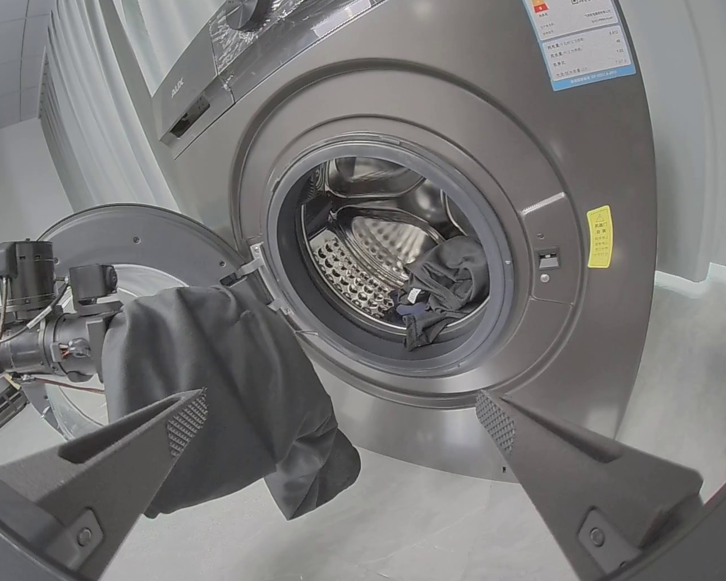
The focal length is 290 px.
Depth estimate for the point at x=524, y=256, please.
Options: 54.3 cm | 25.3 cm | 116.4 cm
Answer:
25.3 cm
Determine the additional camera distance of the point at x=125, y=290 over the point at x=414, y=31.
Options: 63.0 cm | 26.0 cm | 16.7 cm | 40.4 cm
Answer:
16.7 cm
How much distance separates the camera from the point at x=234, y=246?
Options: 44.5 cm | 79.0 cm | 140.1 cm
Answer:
44.5 cm
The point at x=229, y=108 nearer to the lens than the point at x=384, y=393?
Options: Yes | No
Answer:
Yes
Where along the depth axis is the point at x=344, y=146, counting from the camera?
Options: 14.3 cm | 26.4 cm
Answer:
26.4 cm
